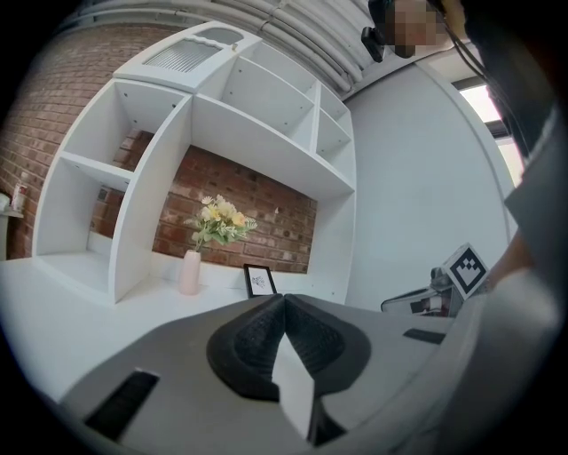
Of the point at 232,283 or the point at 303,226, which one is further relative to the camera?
the point at 303,226

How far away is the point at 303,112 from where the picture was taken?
1.690 feet

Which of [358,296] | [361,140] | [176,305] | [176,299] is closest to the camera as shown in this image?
[176,305]

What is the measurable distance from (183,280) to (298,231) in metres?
0.61

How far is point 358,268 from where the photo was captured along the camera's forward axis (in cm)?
75.0

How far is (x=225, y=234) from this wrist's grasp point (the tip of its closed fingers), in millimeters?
291

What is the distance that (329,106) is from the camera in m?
0.66

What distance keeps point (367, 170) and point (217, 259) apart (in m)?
1.10

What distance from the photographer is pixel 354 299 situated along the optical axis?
710mm

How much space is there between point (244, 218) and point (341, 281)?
17.98 inches

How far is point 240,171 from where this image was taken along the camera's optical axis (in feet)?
1.94

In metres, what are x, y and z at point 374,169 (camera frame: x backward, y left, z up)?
(-0.797, -0.651, 0.404)

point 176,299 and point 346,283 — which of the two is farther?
point 346,283

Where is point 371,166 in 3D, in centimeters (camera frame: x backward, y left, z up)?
(-82.2, -64.2, 43.4)

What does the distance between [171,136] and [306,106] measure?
557 millimetres

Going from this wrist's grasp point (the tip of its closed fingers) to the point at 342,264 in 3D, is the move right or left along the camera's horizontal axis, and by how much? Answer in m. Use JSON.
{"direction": "right", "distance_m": 0.244}

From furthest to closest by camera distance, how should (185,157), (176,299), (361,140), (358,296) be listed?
(361,140)
(358,296)
(185,157)
(176,299)

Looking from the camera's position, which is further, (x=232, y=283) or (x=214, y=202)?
(x=232, y=283)

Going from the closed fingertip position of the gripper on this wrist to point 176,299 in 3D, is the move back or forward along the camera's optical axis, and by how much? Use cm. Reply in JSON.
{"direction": "forward", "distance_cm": 14.8}

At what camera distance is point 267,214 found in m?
0.67

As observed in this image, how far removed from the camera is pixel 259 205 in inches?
25.33

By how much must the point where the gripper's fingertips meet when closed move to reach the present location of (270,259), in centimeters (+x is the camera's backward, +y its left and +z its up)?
(-55.4, 7.3, -11.3)

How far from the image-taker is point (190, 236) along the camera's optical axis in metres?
0.47

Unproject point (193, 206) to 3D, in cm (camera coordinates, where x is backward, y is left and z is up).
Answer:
(-47.9, 35.9, 7.9)

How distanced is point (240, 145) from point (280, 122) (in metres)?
0.35

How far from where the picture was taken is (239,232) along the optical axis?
38.2 centimetres

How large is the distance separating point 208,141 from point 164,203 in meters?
0.29
